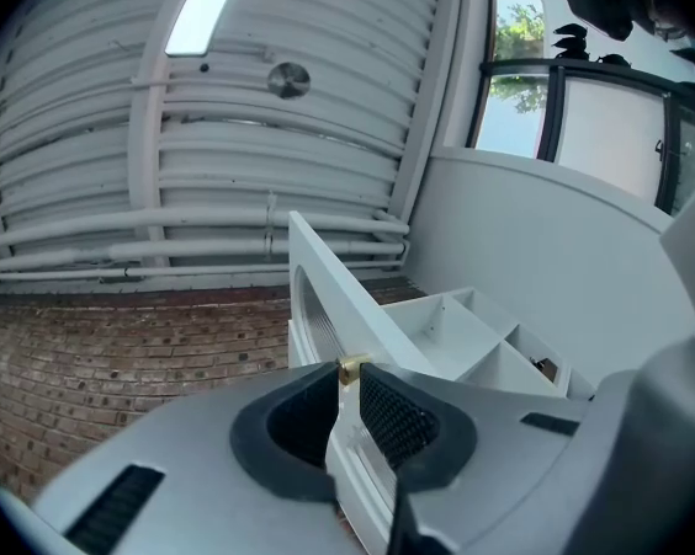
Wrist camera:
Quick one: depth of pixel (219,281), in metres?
The camera is 0.976 m from pixel (219,281).
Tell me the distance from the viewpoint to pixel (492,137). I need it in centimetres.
Somewhere near 105.6 cm.
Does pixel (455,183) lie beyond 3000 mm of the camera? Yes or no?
no
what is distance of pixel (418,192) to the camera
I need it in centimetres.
Its depth is about 147.5 cm.
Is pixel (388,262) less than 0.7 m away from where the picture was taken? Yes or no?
no
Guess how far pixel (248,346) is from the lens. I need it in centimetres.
That's 71.4 cm.
